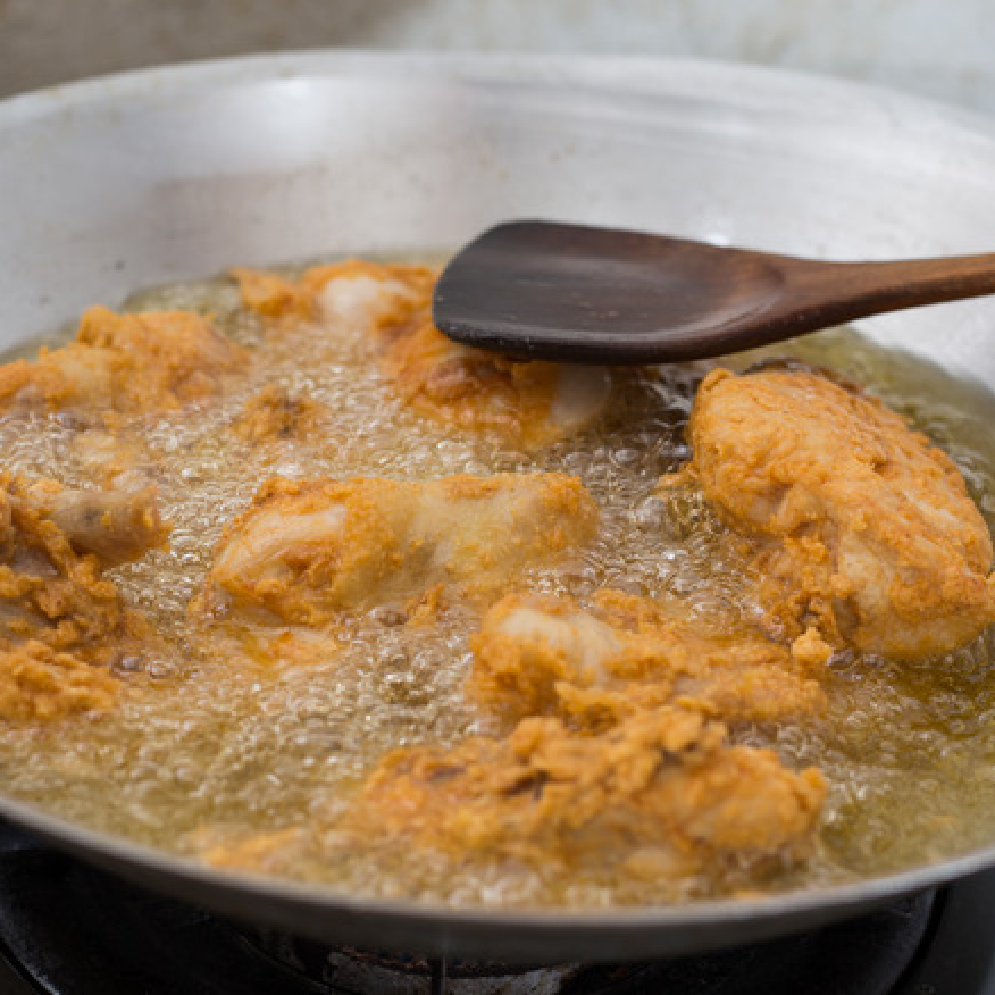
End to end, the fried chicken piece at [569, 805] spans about 4.5 inches.
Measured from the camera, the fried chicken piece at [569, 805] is 13.6 inches away.
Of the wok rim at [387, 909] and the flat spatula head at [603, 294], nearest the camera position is the wok rim.
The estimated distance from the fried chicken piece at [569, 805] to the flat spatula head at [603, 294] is 7.3 inches.
